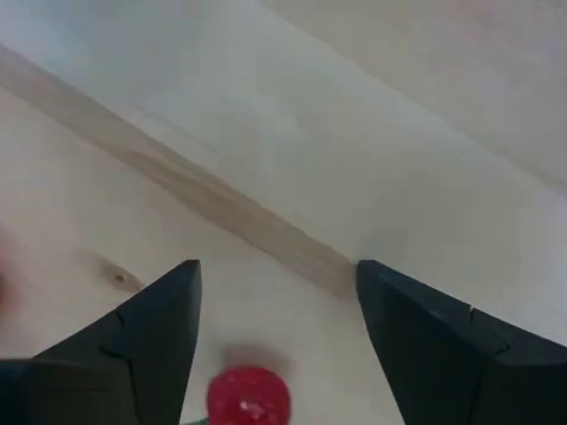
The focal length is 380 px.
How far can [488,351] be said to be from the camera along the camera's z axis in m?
0.063

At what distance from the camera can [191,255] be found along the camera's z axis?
118mm

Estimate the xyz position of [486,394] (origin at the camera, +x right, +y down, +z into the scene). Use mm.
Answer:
(32, 29, 62)

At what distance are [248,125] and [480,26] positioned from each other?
0.193 feet

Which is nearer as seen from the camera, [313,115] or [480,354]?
[480,354]

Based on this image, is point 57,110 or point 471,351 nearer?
point 471,351

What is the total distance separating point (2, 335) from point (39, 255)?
0.142 feet

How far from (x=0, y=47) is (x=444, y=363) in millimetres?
137

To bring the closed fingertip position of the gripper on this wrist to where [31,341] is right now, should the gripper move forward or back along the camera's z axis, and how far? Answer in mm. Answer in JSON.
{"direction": "forward", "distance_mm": 28}

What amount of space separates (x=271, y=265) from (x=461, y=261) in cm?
5.4

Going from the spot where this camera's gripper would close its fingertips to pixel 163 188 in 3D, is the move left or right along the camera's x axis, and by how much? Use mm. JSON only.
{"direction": "left", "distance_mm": 38}

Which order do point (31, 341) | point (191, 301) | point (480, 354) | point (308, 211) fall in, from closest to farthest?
point (480, 354), point (191, 301), point (308, 211), point (31, 341)

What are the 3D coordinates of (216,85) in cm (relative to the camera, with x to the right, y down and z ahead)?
(-1.8, -3.4, 10.1)

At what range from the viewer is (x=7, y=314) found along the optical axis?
0.135 meters

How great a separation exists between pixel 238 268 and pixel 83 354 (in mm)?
65

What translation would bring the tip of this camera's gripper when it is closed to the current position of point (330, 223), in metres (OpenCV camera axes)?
(0.010, -0.016, 0.000)

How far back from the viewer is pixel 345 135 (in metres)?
0.101

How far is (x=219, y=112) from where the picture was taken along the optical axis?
10.3cm

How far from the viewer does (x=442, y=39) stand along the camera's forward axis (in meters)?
0.092

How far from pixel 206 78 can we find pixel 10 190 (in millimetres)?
77

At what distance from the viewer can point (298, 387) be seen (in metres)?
0.130

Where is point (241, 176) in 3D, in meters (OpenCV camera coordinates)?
(-0.012, -0.010, 0.109)

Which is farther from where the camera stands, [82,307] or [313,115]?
[82,307]

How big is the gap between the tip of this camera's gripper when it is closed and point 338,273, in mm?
14

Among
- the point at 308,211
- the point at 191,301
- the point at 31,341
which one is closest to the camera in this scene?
the point at 191,301

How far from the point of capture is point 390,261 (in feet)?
0.368

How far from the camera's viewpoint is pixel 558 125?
9.6cm
